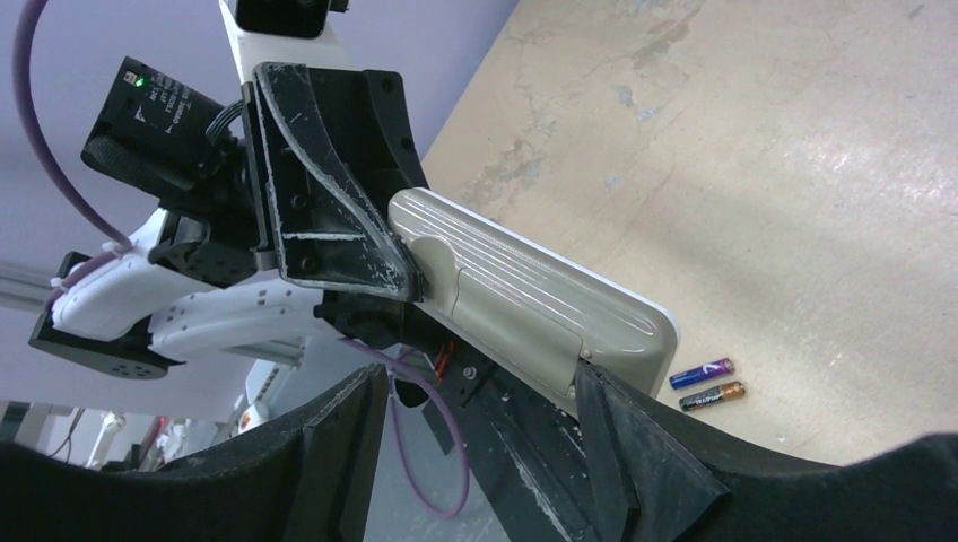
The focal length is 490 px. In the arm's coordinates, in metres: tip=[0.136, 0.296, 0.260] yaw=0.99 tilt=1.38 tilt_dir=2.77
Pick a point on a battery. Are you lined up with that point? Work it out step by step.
Battery: pixel (720, 367)
Where the gripper would land if lowered vertically: (534, 380)
Offset right in the image: about -0.014 m (measured parallel to the ground, though from here the point appears right of the landing spot)
Offset up in the image: about 0.053 m
Image right, in the arm's axes = (cos(yaw), sin(yaw)) = (cos(0.99), sin(0.99)) = (0.549, 0.836)
Image up, in the arm's axes = (-sin(yaw), cos(yaw)) = (-0.836, 0.549)
Move = offset right * image right + offset up * image up = -0.014 * (0.549, 0.836) + 0.053 * (-0.836, 0.549) = (-0.052, 0.017) m
Goal = tip + move = (0.136, 0.296) + (-0.052, 0.017) = (0.084, 0.313) m
Distance to move = sqrt((-0.052)^2 + 0.017^2) = 0.055 m
Lined up (within 0.02 m)? 0.055 >= 0.02, so no
